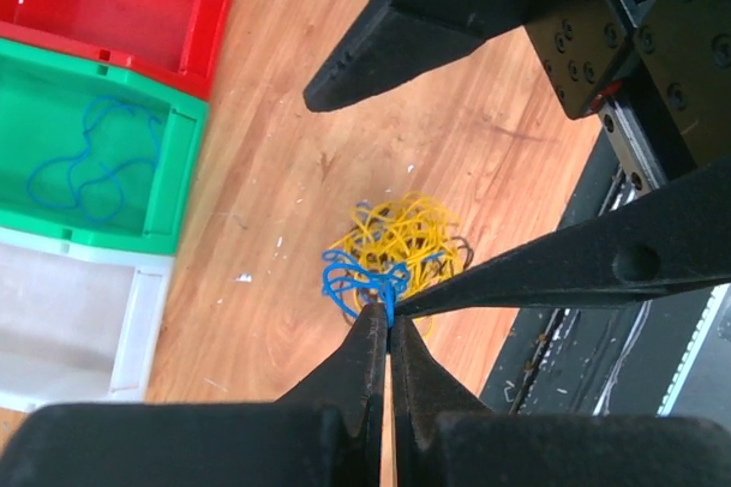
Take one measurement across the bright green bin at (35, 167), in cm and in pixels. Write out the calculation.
Real size ≈ 11.8 cm
Edge pixels: (21, 229), (62, 55)
Apparent size = sqrt((62 - 21)^2 + (229 - 55)^2) = 179 px
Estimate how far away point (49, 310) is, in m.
0.420
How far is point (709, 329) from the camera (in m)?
0.464
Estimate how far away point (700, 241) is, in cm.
9.0
